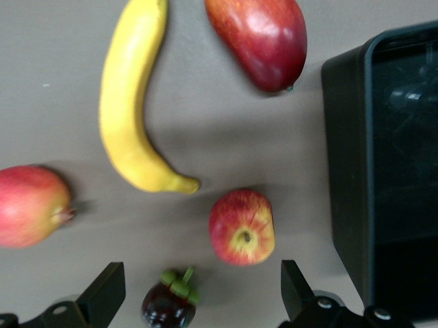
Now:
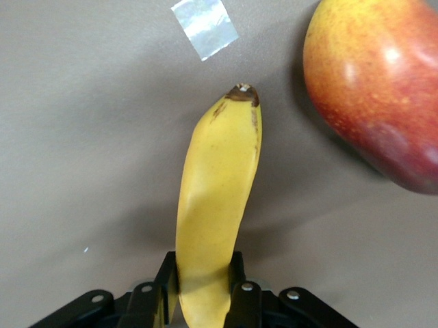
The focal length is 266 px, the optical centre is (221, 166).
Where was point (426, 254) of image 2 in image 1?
[280, 166]
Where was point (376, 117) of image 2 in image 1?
[226, 15]
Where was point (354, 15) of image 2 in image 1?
out of view
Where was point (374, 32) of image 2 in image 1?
out of view
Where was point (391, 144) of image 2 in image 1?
[234, 35]
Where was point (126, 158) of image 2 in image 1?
[90, 24]
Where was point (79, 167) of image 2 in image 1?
[58, 20]
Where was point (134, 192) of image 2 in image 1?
[89, 50]
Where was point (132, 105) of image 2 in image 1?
out of view
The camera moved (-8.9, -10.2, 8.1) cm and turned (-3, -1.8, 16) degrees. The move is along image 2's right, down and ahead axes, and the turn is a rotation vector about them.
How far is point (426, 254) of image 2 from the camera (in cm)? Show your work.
Same point in image 1: (280, 166)
Lens distortion: small
Without the rotation = (280, 166) rotated by (3, 1.8, -16) degrees = (285, 135)
Disparity in x = 285 - 426 = -141 px
Pixels from centre = 285 - 221 = 64 px
Depth = (focal length × move right - pixels from centre × move ahead) / disparity = (266 × (-8.9) - 64 × 8.1) / (-141) = (-2367.4 - 518.4) / (-141) = -2885.8 / (-141) = 20.5 cm
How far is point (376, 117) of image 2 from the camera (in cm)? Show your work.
Same point in image 1: (226, 15)
Lens distortion: small
Without the rotation = (226, 15) rotated by (3, 1.8, -16) degrees = (189, 0)
Disparity in x = 189 - 376 = -187 px
Pixels from centre = 189 - 221 = -32 px
Depth = (focal length × move right - pixels from centre × move ahead) / disparity = (266 × (-8.9) - (-32) × 8.1) / (-187) = (-2367.4 - (-259.2)) / (-187) = -2108.2 / (-187) = 11.3 cm
